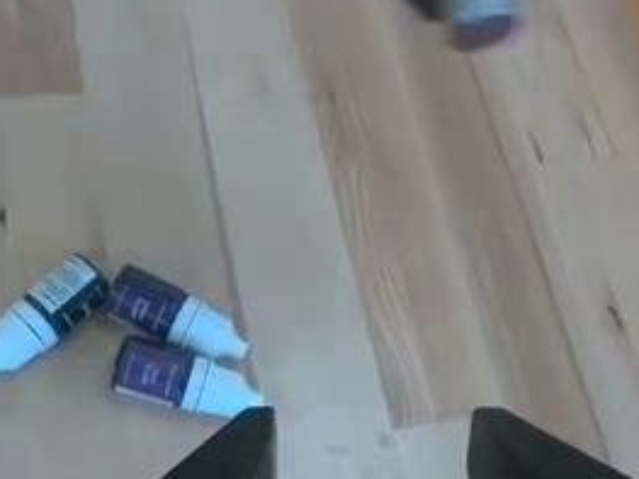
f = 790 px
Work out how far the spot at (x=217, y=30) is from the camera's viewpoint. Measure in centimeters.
32.9 cm
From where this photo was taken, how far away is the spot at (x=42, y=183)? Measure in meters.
0.282 m
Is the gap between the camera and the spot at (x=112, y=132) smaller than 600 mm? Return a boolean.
true
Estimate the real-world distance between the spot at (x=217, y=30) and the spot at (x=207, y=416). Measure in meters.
0.160 m
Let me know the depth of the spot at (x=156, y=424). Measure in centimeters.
25.3 cm
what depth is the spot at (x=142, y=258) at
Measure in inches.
10.9 in
